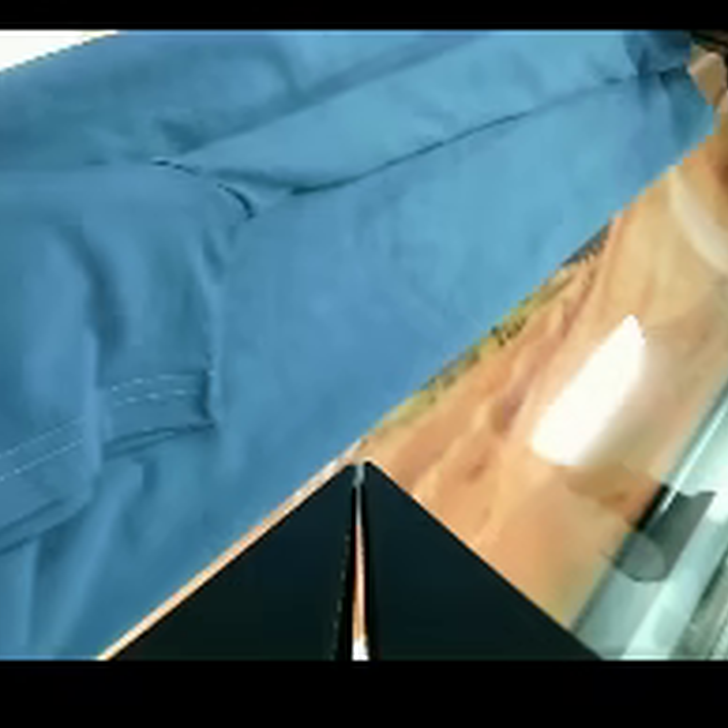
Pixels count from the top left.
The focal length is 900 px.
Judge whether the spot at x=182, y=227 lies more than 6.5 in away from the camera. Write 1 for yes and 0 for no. 1
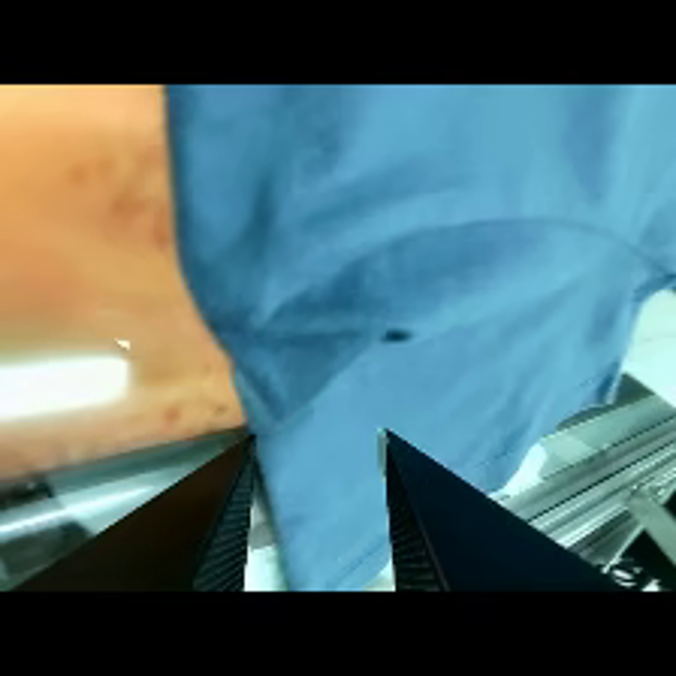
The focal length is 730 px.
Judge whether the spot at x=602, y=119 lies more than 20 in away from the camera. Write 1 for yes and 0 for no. 0
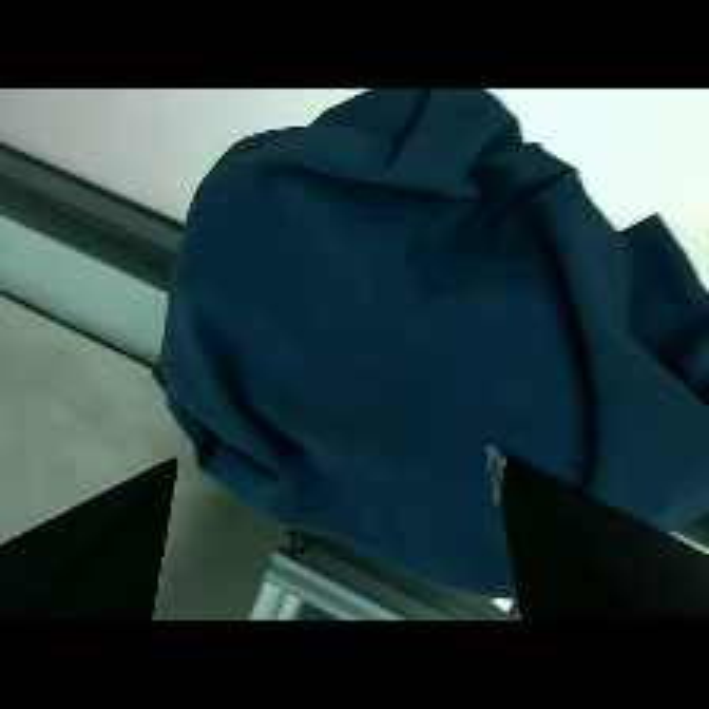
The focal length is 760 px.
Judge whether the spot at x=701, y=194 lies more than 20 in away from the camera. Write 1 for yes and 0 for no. 0
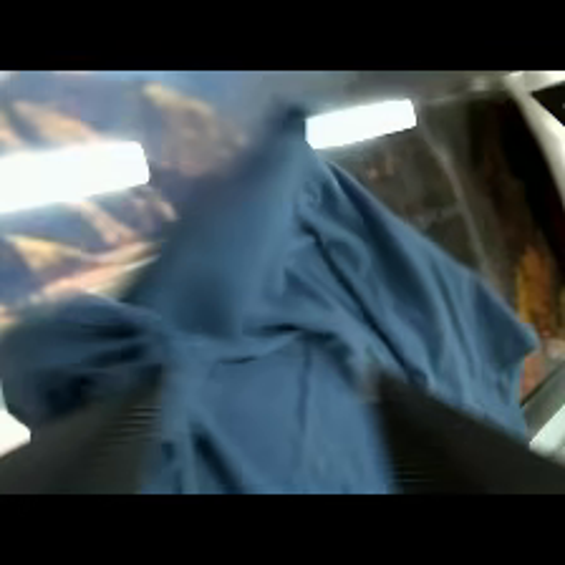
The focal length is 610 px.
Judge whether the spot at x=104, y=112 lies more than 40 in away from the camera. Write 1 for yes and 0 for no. 0
